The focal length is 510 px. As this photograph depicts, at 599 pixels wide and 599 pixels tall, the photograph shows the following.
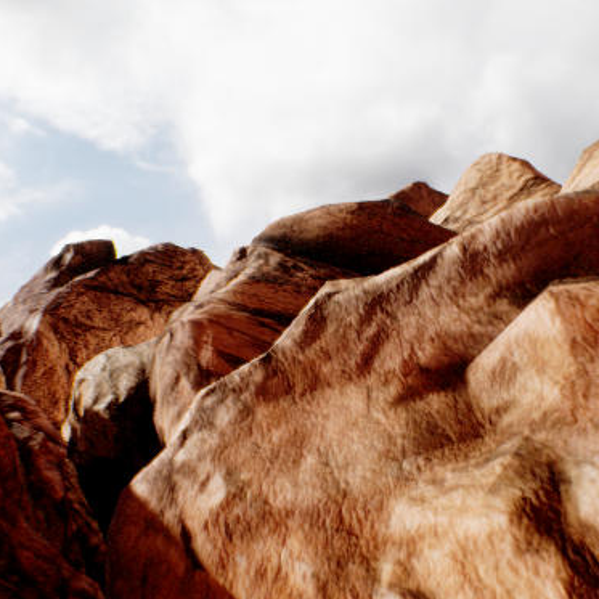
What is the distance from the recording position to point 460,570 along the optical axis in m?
3.41

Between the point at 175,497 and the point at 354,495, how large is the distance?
205cm

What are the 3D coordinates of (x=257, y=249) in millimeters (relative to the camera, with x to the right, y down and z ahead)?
(-992, -1230, 13650)

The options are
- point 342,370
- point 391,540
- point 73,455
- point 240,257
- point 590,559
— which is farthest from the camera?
point 240,257

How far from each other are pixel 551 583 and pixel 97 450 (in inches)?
499

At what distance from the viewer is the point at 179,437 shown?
6.02m

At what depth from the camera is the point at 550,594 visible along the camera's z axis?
2.94 m

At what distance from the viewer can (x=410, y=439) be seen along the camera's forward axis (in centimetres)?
456

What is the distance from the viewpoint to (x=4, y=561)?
20.2 feet

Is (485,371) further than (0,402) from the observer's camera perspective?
No

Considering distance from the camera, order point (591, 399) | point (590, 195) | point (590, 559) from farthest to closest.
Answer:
1. point (590, 195)
2. point (591, 399)
3. point (590, 559)

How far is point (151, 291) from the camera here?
3922 centimetres

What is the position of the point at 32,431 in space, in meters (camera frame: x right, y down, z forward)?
(-4.30, 2.20, 8.93)

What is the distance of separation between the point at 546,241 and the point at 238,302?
7.64 metres

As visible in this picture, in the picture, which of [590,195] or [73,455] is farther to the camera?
[73,455]

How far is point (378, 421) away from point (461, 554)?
163 centimetres

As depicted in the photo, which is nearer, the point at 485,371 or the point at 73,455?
the point at 485,371

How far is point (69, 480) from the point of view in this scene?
11676 mm

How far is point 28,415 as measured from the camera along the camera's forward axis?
9.98m

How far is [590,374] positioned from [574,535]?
1110 millimetres

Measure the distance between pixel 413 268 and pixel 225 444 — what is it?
2.73m

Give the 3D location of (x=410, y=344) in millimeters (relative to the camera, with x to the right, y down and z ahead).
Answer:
(1132, 461, 5064)

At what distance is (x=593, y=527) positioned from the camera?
9.83 ft
